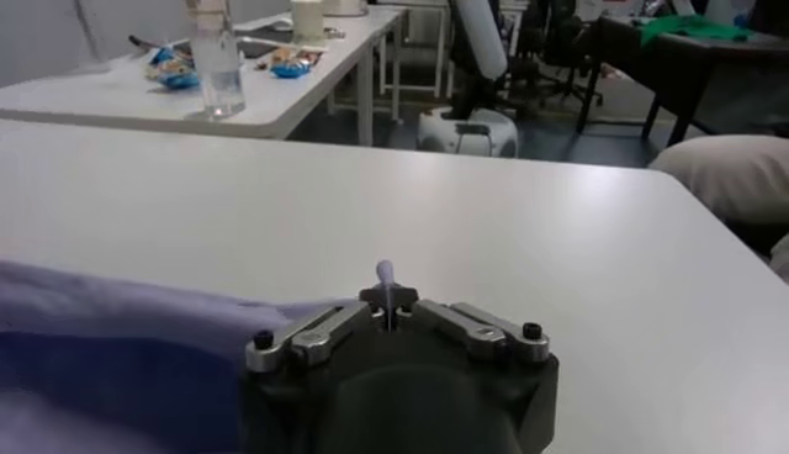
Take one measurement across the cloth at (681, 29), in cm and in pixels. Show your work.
True size ≈ 45.4 cm
Edge pixels: (642, 31), (732, 27)
Size in the image = √((732 - 642)² + (31 - 27)²) = 90 px
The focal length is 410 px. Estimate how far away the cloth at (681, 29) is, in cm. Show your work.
Depth = focal length × true size / size in the image = 410 × 45.4 / 90 = 206.8 cm
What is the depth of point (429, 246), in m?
0.394
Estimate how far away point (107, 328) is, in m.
0.277
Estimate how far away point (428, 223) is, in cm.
42.8
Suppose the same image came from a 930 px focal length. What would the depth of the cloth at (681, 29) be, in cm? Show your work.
Depth = focal length × true size / size in the image = 930 × 45.4 / 90 = 469.1 cm
